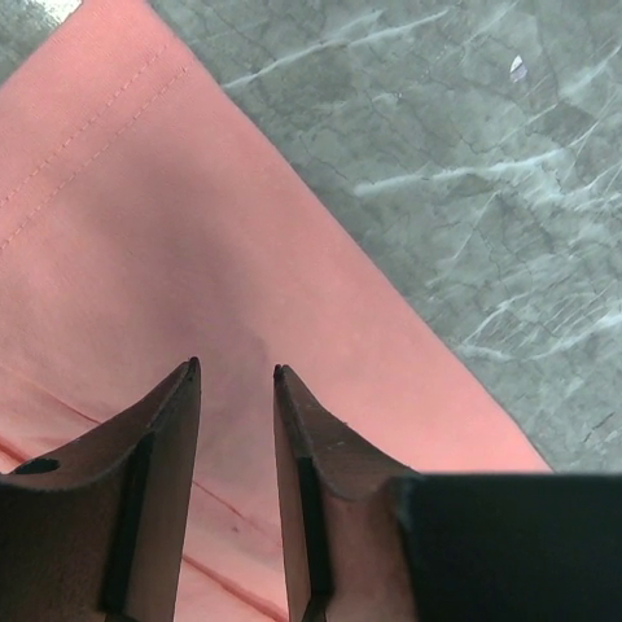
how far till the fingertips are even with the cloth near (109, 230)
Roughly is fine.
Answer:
About 3 centimeters.
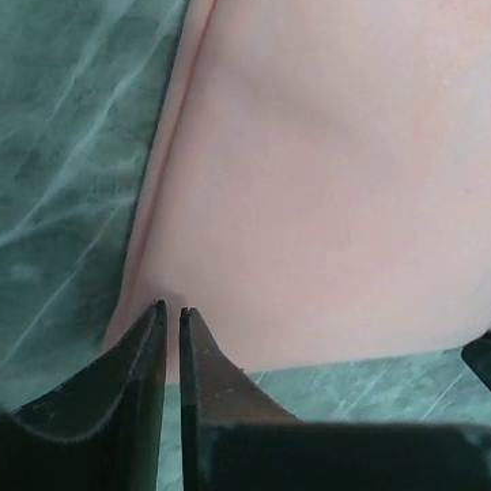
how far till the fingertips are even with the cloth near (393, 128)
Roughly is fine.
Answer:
About 6 centimeters.
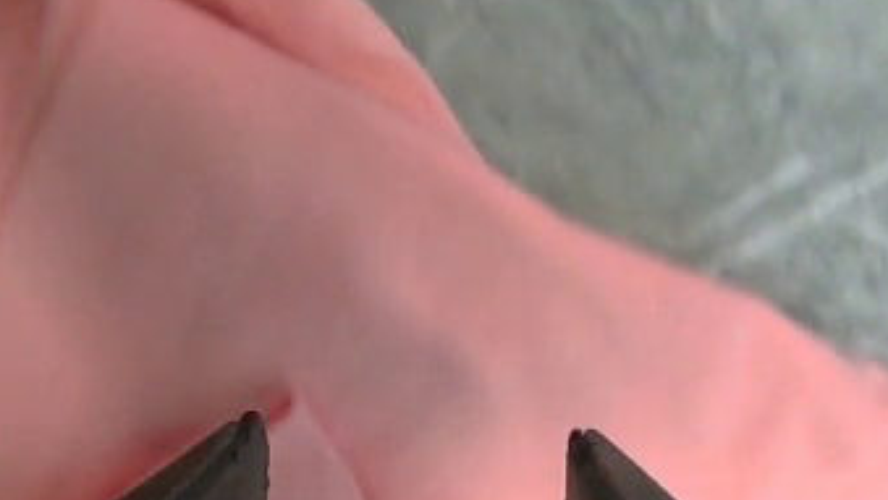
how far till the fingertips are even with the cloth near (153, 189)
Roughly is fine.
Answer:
About 4 centimeters.
